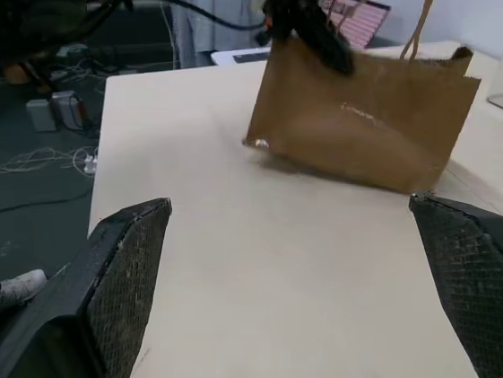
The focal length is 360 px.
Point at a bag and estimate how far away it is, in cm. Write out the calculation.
Location: (381, 126)
Endpoints: (266, 68), (461, 127)
Size in the image = √((461 - 266)² + (127 - 68)²) = 204 px
True size ≈ 19.7 cm
Depth = focal length · true size / size in the image = 360 · 19.7 / 204 = 34.8 cm
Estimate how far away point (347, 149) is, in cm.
36.2
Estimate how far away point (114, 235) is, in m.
0.073
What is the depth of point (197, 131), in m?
0.479
